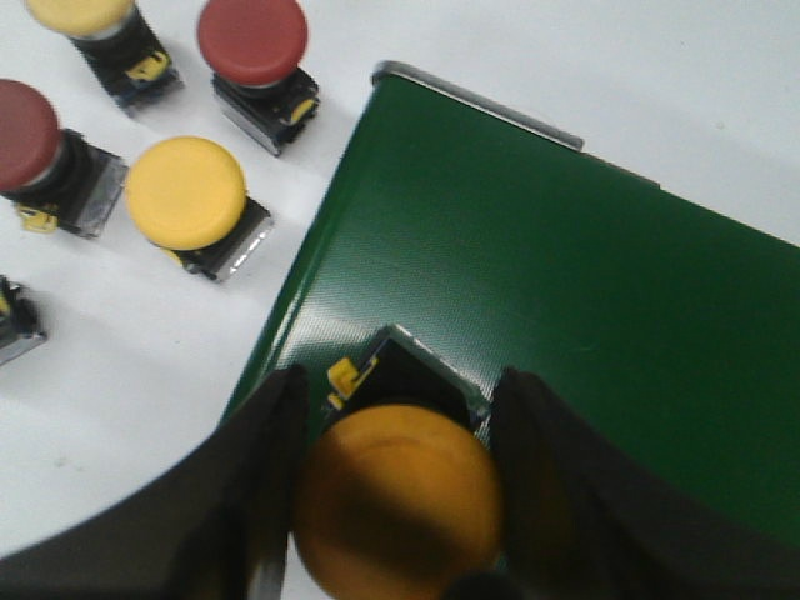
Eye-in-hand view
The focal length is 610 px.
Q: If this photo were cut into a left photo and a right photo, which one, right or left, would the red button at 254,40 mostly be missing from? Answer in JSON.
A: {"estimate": "right"}
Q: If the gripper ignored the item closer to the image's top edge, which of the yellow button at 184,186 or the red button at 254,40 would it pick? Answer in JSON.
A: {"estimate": "the yellow button"}
